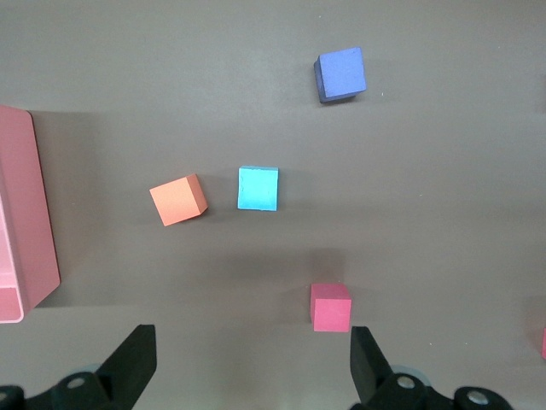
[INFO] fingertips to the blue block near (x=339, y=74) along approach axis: 0.317 m
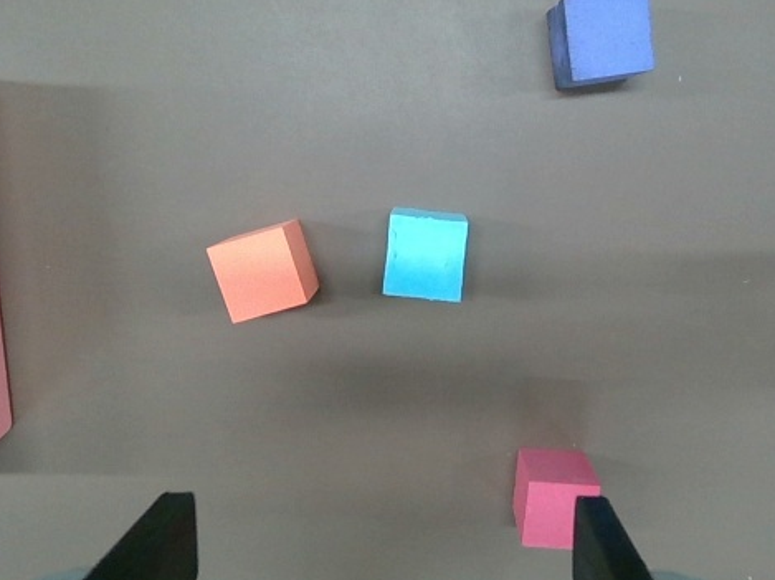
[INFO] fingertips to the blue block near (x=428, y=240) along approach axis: 0.313 m
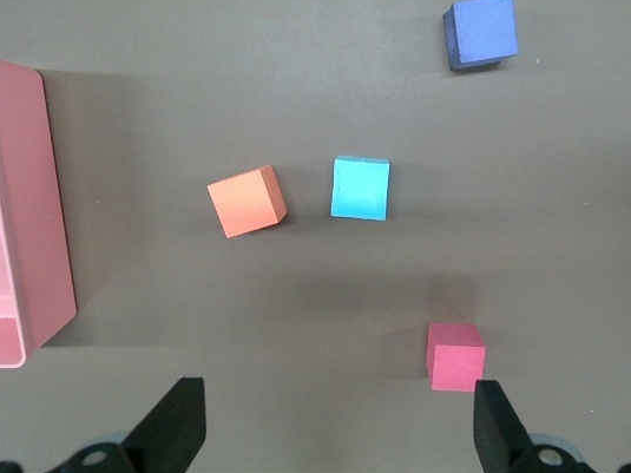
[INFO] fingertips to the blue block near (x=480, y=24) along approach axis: 0.307 m
